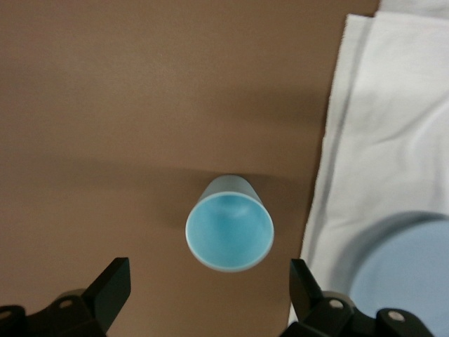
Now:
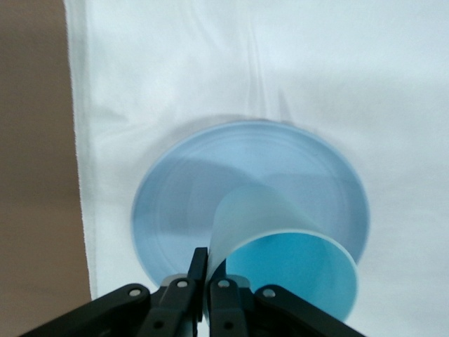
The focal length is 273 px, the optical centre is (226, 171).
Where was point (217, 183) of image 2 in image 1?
[405, 253]
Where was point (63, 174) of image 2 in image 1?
[292, 250]
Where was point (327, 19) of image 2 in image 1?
out of view
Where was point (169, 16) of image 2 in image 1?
[390, 156]
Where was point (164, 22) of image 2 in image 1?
[386, 159]
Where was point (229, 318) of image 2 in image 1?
on the gripper
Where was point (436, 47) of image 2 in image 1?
out of view
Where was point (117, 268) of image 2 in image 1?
hidden
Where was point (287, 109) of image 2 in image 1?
out of view
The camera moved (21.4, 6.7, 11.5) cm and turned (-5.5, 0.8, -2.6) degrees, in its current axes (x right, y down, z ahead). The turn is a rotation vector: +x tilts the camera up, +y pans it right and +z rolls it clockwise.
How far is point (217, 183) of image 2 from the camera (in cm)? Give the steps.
Same point in image 1: (405, 253)
Lens distortion: small
Corrected for the turn = (405, 253) rotated by (5.5, -0.8, 2.6) degrees = (392, 232)
Parallax in x = 392 - 217 = 175 px
Pixels from centre = 392 - 226 = 166 px
Depth = (focal length · move right - pixels from centre · move ahead) / parallax = (273 · 21.4 - 166 · 11.5) / 175 = (5842.2 - 1909) / 175 = 3933.2 / 175 = 22.5 cm
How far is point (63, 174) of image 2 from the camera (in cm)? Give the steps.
Same point in image 1: (292, 250)
Lens distortion: small
Corrected for the turn = (292, 250) rotated by (5.5, -0.8, 2.6) degrees = (284, 225)
Parallax in x = 284 - 63 = 221 px
Pixels from centre = 284 - 226 = 58 px
Depth = (focal length · move right - pixels from centre · move ahead) / parallax = (273 · 21.4 - 58 · 11.5) / 221 = (5842.2 - 667) / 221 = 5175.2 / 221 = 23.4 cm
